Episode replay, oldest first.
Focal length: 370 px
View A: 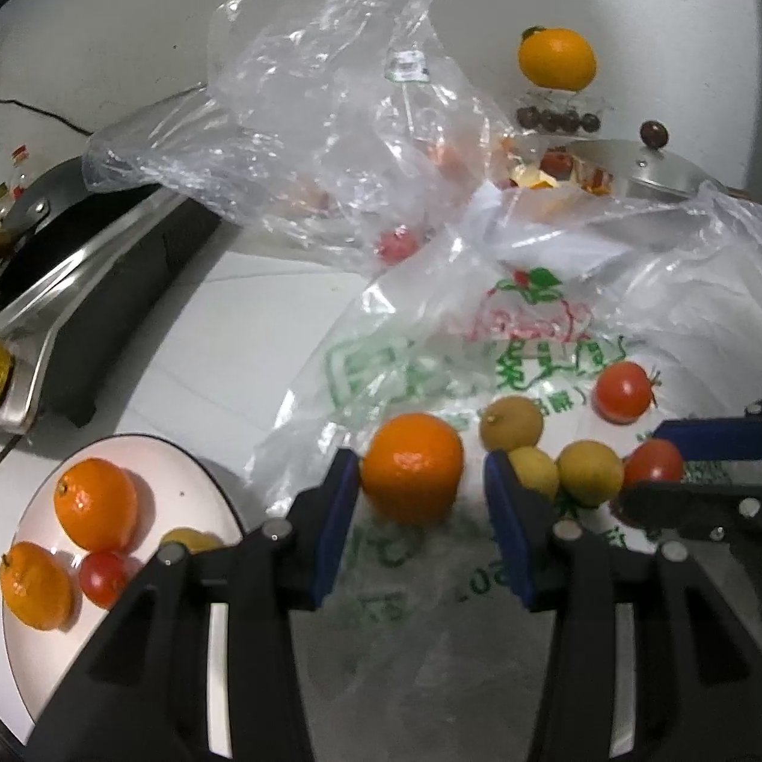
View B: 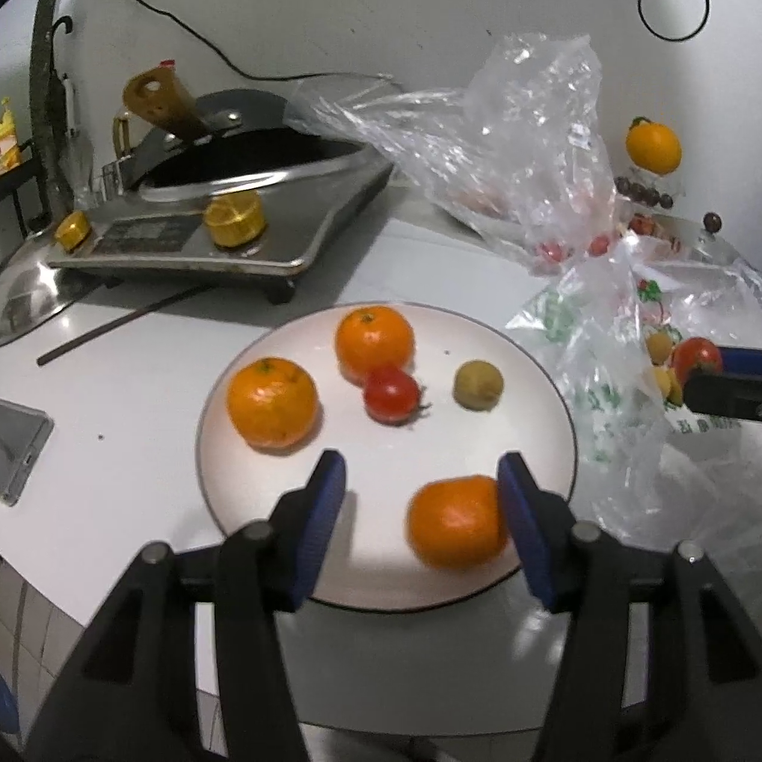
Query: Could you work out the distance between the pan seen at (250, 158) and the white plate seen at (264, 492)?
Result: approx 315 mm
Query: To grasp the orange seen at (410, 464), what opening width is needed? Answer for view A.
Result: Roughly 33 mm.
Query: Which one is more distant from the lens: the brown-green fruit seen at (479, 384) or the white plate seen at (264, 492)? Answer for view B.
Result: The brown-green fruit lies farther out.
